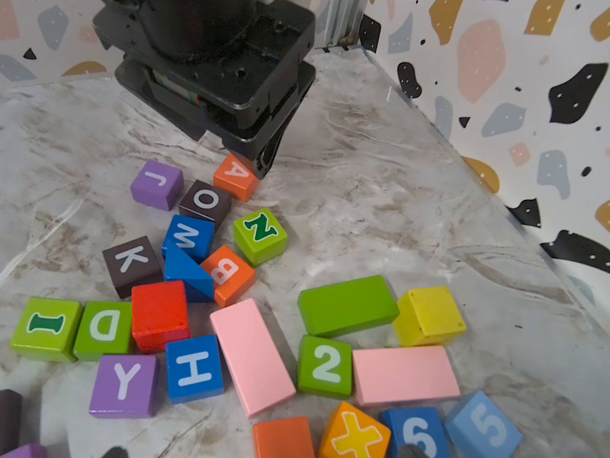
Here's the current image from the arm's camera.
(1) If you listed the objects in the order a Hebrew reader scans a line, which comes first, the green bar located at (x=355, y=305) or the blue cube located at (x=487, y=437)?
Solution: the blue cube
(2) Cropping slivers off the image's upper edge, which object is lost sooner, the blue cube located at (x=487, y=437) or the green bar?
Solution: the green bar
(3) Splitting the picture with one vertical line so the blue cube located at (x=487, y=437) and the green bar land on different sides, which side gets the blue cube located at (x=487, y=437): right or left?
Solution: right
